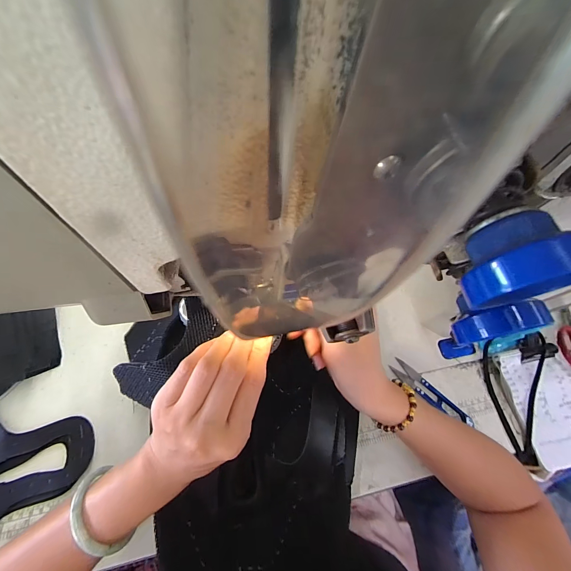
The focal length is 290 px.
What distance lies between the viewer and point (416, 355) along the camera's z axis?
0.429 meters

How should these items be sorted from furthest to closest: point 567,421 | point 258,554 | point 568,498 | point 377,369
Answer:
point 568,498, point 567,421, point 258,554, point 377,369

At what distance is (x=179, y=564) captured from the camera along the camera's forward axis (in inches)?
10.68

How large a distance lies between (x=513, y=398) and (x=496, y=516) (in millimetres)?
170

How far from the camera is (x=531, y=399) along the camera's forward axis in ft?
1.294

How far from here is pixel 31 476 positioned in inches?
13.07

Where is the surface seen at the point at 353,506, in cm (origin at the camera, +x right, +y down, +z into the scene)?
(11.1, 36.1, 47.8)

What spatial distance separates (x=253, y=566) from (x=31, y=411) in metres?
0.324

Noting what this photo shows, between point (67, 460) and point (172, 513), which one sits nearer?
point (172, 513)

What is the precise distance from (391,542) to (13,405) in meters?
0.576

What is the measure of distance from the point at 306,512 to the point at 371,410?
14.2 cm

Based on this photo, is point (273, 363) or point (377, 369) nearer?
point (377, 369)

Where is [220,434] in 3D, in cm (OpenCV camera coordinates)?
(-3.9, 9.1, 17.7)

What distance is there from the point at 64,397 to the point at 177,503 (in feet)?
0.707

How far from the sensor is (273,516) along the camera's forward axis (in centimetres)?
28.5

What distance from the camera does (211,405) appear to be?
177 millimetres

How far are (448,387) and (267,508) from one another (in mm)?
285

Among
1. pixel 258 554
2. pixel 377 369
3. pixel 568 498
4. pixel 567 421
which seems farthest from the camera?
pixel 568 498

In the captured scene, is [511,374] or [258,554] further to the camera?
[511,374]

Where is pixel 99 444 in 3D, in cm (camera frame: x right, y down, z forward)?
(-22.9, 19.5, 36.1)

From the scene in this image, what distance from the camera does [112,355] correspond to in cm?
41.5

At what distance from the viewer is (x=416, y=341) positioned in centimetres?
43.6

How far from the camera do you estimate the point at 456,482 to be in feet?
0.932
